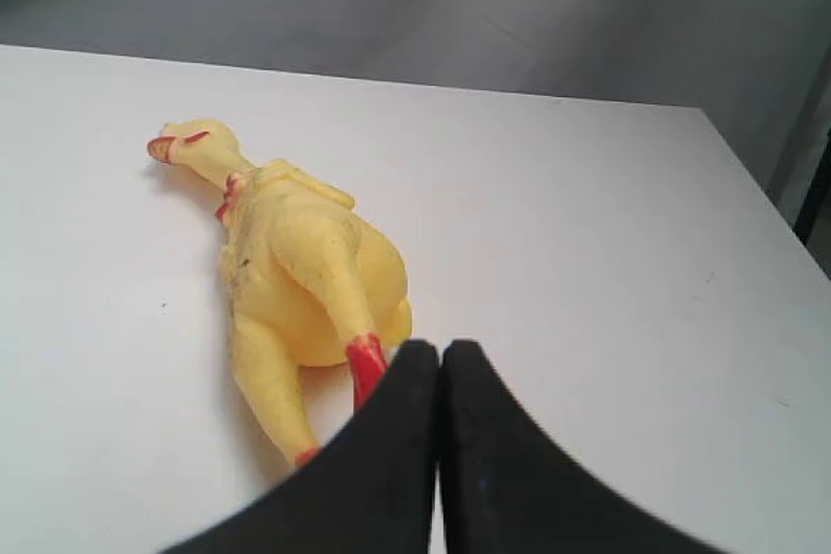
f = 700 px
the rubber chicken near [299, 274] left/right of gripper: left
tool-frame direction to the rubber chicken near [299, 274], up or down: down
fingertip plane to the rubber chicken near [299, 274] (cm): 18
